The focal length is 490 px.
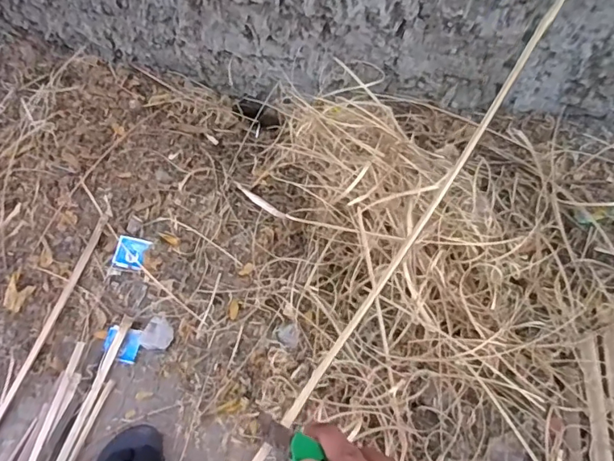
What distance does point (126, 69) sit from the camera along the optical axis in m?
1.066

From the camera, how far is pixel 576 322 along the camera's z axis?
0.845m

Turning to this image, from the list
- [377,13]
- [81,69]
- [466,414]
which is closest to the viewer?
[466,414]

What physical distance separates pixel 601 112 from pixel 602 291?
0.369 metres

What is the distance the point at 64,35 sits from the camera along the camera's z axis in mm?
1041

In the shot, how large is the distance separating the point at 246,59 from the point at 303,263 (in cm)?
45.6

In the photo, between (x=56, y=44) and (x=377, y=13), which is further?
(x=56, y=44)

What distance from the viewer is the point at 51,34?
1.042m

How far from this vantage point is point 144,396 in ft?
2.726

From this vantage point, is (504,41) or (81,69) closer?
(504,41)

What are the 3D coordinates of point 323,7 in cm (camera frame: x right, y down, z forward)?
(3.0, -40.3, 87.8)

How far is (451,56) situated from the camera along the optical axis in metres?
0.924

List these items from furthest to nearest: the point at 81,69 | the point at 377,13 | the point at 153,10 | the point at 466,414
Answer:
the point at 81,69
the point at 153,10
the point at 377,13
the point at 466,414

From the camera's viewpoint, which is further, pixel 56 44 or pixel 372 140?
pixel 56 44

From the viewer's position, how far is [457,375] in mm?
786

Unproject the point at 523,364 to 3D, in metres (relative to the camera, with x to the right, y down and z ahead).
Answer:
(0.364, 0.226, 0.816)

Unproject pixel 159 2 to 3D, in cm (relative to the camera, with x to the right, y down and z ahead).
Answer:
(-28.5, -44.1, 93.6)

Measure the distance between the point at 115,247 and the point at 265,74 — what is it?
1.551 ft

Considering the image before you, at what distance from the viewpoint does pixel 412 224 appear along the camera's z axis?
2.620ft

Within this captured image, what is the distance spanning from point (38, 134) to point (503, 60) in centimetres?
92.9

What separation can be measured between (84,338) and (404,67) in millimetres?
793

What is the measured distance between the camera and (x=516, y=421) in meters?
0.779

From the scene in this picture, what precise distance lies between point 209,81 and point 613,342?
3.087 feet
